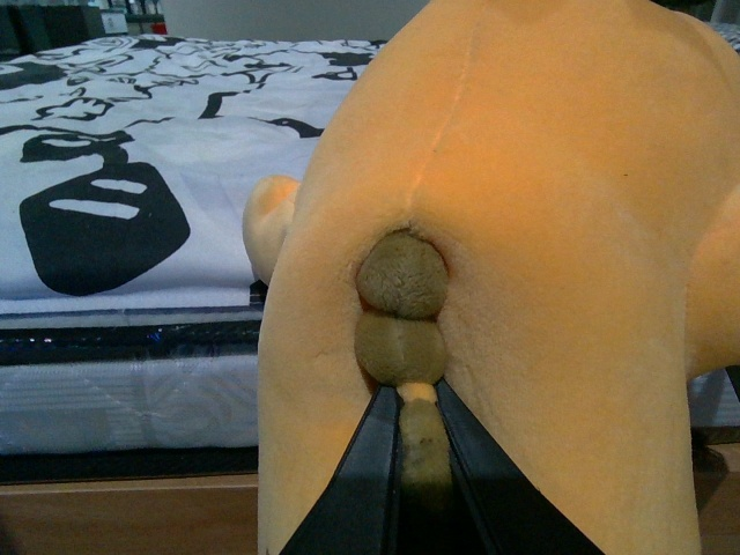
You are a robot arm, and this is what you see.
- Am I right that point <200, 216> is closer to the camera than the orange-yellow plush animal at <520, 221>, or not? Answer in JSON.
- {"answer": false}
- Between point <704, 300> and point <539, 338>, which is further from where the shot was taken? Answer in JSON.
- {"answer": "point <704, 300>"}
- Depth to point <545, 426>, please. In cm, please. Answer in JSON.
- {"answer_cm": 9.1}
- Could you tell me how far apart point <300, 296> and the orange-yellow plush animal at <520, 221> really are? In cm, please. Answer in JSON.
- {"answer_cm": 4.8}
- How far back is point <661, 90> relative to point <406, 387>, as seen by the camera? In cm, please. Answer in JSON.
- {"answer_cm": 3.5}
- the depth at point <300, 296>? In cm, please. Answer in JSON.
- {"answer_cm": 9.8}
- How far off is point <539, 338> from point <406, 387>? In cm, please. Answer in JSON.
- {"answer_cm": 2.9}
